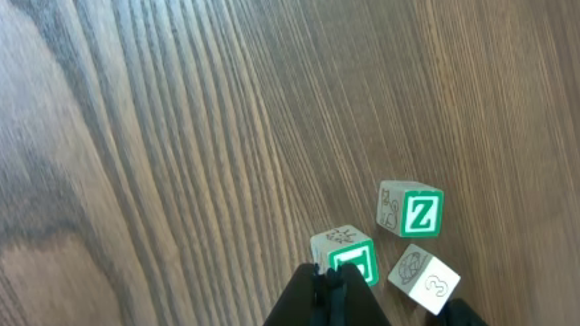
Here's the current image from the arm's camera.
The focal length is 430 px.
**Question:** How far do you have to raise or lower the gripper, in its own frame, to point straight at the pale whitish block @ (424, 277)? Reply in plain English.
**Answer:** Go 0.130 m down.

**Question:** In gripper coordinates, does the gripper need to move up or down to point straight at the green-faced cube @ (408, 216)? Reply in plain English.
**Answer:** Move the gripper down.

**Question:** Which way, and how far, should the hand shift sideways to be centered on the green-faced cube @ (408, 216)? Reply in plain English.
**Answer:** Something like 0.048 m right.

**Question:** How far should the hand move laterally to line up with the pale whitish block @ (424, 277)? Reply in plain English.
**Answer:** Something like 0.060 m right.

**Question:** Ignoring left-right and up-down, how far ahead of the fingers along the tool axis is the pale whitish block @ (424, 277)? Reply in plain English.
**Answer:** The pale whitish block @ (424, 277): 0.135 m.

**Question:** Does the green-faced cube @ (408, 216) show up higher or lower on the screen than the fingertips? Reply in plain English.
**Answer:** The green-faced cube @ (408, 216) is higher in the image.

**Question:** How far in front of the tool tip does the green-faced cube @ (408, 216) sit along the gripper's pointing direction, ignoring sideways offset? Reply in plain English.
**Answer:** Estimated 0.144 m.

